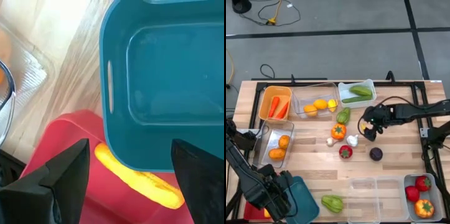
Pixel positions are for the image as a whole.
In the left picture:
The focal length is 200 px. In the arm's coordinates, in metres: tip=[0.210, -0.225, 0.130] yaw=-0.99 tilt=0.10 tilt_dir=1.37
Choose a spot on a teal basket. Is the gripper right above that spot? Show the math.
Teal basket: at (203, 87)
Where the gripper would land: (128, 98)
Error right in the picture: about 0.086 m
Error up in the picture: about 0.014 m
Picture right, in the arm's axes = (cos(yaw), sin(yaw)) = (cos(-0.99), sin(-0.99)) = (0.549, -0.836)
Picture up, in the arm's axes = (-sin(yaw), cos(yaw)) = (0.836, 0.549)
Move = error right * picture right + error up * picture up = 0.086 * (0.549, -0.836) + 0.014 * (0.836, 0.549) = (0.059, -0.064) m
New position = tip + move = (0.210, -0.225) + (0.059, -0.064) = (0.269, -0.289) m
Distance to move = sqrt(0.059^2 + (-0.064)^2) = 0.087 m
Lined up (within 0.02 m)? 0.087 >= 0.02, so no
